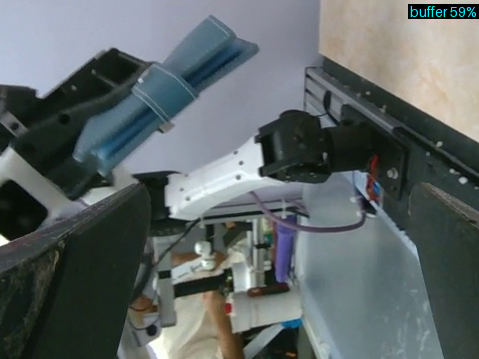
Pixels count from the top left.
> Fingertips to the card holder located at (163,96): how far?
0.101 meters
